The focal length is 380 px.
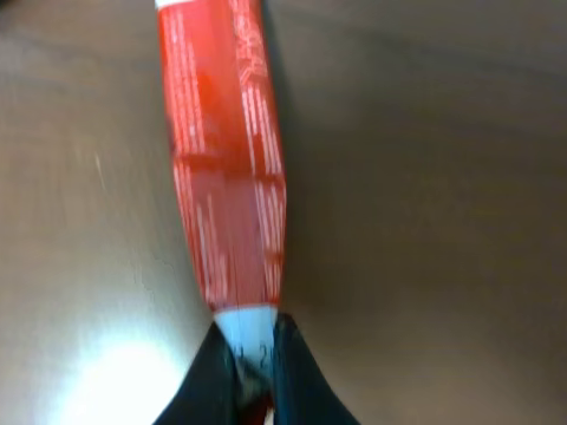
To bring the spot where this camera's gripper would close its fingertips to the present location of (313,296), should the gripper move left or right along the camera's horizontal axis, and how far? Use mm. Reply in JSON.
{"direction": "right", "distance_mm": 19}

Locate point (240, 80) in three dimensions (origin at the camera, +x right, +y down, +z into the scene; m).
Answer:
(-0.012, -0.036, 0.104)

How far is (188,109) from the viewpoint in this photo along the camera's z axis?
0.330 feet

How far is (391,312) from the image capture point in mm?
125

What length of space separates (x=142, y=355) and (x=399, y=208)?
0.094 metres

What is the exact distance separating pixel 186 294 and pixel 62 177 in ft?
0.177

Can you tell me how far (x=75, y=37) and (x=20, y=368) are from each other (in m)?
0.107

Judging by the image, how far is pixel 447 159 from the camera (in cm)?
12.6

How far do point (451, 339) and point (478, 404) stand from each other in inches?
0.90

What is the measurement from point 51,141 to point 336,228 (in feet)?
0.309

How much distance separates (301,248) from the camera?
12.2 cm

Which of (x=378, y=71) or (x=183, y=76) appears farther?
(x=378, y=71)

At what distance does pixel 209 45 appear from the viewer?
0.103m

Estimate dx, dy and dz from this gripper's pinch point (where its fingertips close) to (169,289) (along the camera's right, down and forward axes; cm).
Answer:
(-2.6, -1.0, 2.4)

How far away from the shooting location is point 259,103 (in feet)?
0.343

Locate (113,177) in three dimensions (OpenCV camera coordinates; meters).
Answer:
(-0.053, -0.011, 0.116)

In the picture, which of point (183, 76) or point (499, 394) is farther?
point (499, 394)

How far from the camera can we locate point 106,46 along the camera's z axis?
11.6 centimetres

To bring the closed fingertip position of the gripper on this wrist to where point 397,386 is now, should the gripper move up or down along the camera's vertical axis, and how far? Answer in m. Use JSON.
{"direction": "down", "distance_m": 0.021}

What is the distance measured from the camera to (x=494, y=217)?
12.8cm

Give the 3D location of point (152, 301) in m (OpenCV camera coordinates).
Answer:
(-0.041, 0.028, 0.118)

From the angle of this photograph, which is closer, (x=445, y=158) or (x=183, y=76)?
(x=183, y=76)

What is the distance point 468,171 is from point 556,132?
3.1cm

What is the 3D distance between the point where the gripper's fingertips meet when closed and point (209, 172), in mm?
46

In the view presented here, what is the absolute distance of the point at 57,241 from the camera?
4.51 inches
